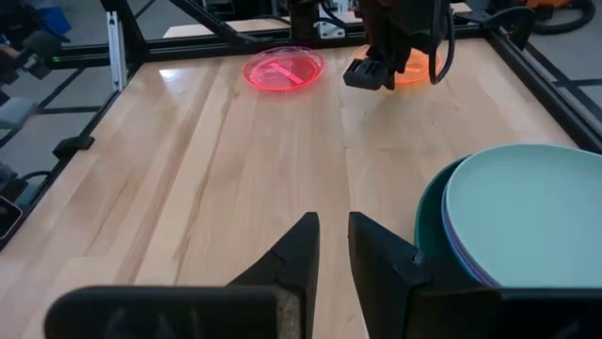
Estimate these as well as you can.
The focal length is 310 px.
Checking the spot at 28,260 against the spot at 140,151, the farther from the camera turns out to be the spot at 140,151.
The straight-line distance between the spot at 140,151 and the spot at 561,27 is 3115 millimetres.
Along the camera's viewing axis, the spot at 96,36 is 2978 millimetres out.
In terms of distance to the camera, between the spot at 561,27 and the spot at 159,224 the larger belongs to the spot at 561,27.
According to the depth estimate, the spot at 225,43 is 646 millimetres from the camera.
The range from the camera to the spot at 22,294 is 323 millimetres.
